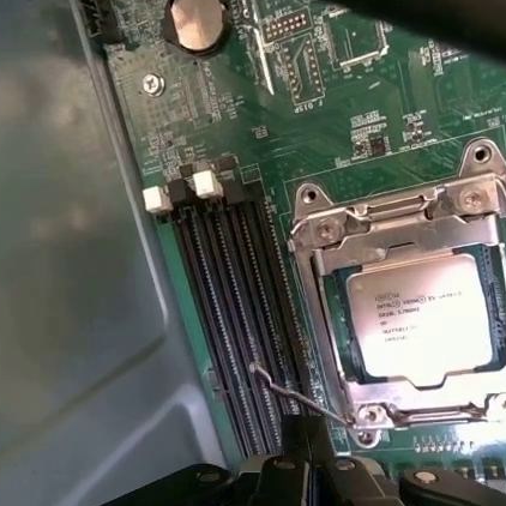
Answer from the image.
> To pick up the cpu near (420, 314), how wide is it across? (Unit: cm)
I'd estimate 4.3 centimeters.
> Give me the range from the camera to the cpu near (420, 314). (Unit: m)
Around 0.157 meters.
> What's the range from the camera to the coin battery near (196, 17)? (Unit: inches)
The coin battery near (196, 17) sits about 6.1 inches away.
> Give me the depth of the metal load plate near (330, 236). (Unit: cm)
Somewhere near 16.0 centimeters.
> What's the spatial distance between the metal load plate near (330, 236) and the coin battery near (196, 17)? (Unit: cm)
About 8.6 centimeters apart.
